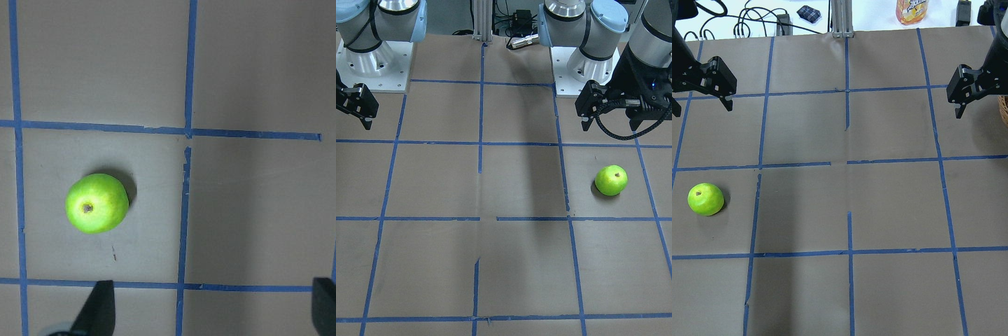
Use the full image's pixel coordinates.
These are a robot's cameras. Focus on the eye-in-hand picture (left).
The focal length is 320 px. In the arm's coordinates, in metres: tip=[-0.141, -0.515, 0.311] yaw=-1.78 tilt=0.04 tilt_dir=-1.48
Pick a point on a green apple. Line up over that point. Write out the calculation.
Green apple: at (97, 203)
Going straight down, the gripper lands at: (187, 186)
Error right in the picture ~ -0.117 m
Error up in the picture ~ -0.008 m
Picture right, in the arm's axes = (cos(yaw), sin(yaw)) = (cos(-1.78), sin(-1.78)) = (-0.208, -0.978)
Picture up, in the arm's axes = (-sin(yaw), cos(yaw)) = (0.978, -0.208)
Move = error right * picture right + error up * picture up = -0.117 * (-0.208, -0.978) + (-0.008) * (0.978, -0.208) = (0.017, 0.116) m
Goal = tip + move = (-0.141, -0.515) + (0.017, 0.116) = (-0.124, -0.399) m
Distance to move = sqrt(0.017**2 + 0.116**2) = 0.117 m
Lined up before moving (within 0.02 m)? 0.117 >= 0.02, so no
